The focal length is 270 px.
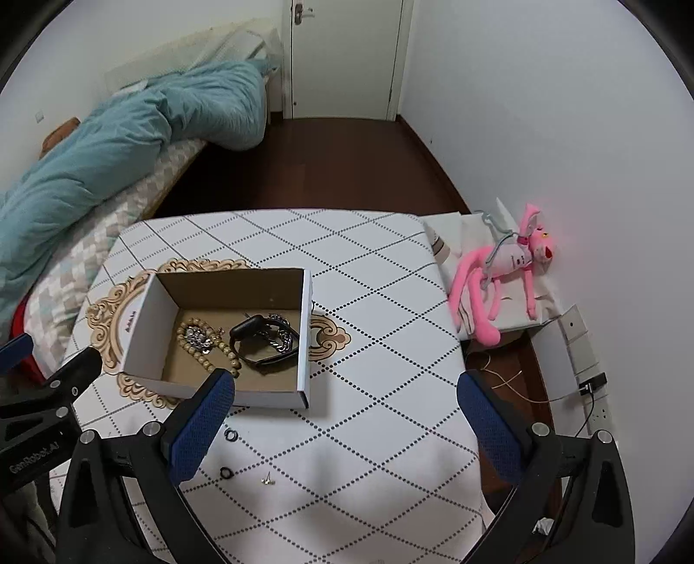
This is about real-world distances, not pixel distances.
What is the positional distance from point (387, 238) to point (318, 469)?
320mm

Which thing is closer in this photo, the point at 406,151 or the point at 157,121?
the point at 157,121

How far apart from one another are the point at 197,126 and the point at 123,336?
2.299 feet

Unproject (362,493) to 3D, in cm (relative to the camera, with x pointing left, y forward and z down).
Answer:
(-1.6, 20.1, 18.6)

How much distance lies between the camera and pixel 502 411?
0.232 ft

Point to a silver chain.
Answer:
(282,336)

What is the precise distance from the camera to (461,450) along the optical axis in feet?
0.739

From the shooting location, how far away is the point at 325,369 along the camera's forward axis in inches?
10.78

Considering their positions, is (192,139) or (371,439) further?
(192,139)

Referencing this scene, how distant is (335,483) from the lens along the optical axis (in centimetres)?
20.6

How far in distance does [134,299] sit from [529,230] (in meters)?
0.907

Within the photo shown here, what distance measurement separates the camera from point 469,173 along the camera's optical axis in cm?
102.1

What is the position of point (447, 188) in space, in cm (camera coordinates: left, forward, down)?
(-54.2, 127.2, -56.3)

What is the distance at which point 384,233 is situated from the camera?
0.400 metres

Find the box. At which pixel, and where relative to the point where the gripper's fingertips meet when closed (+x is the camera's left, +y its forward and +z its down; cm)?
(246, 398), offset (8.8, 8.1, 5.4)

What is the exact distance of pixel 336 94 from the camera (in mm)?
1705

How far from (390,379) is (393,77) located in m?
2.259

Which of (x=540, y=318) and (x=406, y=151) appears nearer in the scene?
(x=540, y=318)

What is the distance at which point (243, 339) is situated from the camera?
28.3 centimetres
